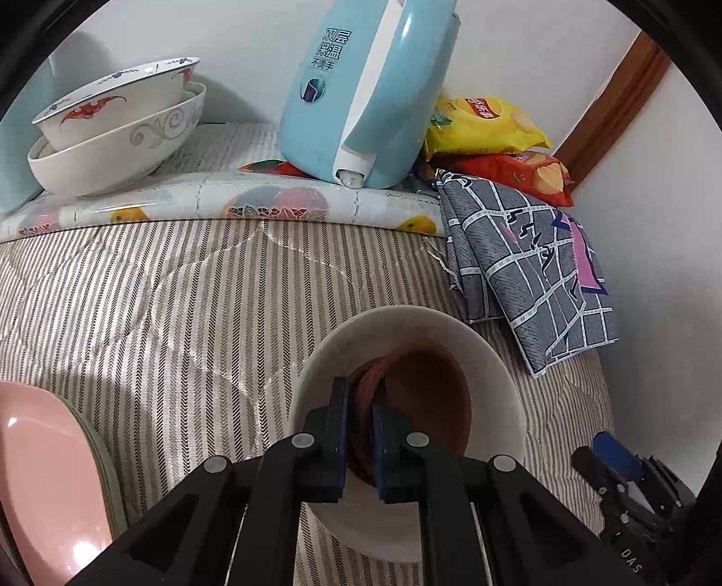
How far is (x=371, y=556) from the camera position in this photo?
0.070 m

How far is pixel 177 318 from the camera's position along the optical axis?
0.153 m

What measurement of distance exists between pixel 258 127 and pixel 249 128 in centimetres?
1.2

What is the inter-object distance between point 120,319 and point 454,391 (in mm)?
208

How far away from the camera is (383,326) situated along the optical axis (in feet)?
0.450

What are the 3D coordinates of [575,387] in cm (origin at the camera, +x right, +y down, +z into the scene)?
(25.1, 10.4, 24.3)

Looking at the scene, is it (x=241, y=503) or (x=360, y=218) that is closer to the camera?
(x=241, y=503)

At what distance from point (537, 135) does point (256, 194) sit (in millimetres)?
332

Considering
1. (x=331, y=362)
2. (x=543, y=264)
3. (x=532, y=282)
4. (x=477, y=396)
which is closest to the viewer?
(x=331, y=362)

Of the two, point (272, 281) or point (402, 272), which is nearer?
point (272, 281)

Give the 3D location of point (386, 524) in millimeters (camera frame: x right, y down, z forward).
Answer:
(12, 105, 96)

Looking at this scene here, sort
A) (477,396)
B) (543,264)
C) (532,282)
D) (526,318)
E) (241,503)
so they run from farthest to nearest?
(543,264) > (532,282) > (526,318) > (477,396) > (241,503)

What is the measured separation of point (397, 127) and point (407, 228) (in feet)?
0.323

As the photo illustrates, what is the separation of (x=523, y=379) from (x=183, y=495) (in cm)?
26.0

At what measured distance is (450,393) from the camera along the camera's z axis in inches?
4.91

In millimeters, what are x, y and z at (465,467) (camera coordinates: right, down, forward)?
(31, 50, 67)

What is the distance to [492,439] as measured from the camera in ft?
0.426

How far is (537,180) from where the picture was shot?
258 millimetres

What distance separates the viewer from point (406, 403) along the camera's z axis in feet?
0.423

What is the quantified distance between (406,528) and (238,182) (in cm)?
24.6

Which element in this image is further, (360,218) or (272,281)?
(360,218)

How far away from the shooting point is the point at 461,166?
31.0cm

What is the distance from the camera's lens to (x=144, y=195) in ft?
0.535
